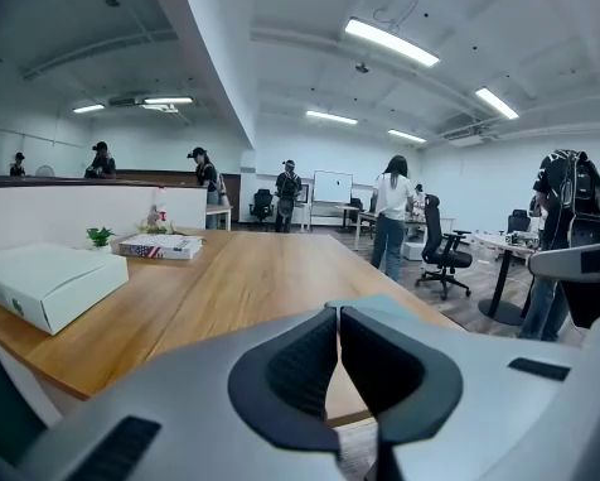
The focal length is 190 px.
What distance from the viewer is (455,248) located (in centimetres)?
190.9

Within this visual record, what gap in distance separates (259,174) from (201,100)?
2.438 m

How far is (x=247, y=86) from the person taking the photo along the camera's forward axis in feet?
8.942

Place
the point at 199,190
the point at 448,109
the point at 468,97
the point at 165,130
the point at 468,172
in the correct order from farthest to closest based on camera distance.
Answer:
1. the point at 165,130
2. the point at 468,172
3. the point at 448,109
4. the point at 468,97
5. the point at 199,190

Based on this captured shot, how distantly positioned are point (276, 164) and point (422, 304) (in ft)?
17.105

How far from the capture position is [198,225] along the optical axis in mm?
1608

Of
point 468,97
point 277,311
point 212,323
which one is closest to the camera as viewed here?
point 212,323

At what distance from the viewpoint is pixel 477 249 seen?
137.12 inches

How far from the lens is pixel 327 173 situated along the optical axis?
17.064 ft

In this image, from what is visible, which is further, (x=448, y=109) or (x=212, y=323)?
(x=448, y=109)

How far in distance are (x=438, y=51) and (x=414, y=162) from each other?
4.095 metres

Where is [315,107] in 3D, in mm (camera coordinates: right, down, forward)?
(283, -3196, 3953)

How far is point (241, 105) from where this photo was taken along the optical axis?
104.69 inches

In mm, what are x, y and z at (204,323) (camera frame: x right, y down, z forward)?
(-161, 140, 305)

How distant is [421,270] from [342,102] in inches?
166.07

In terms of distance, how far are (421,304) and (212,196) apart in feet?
9.874

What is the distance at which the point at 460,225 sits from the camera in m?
4.020

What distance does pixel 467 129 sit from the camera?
10.434 feet

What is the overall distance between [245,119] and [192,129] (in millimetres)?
2516

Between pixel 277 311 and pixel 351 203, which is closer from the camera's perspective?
pixel 277 311

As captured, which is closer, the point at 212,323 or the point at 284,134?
the point at 212,323

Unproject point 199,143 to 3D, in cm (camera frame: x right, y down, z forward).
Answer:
(-282.3, -253.6, 463.3)

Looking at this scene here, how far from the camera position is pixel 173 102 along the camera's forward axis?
346.2 cm
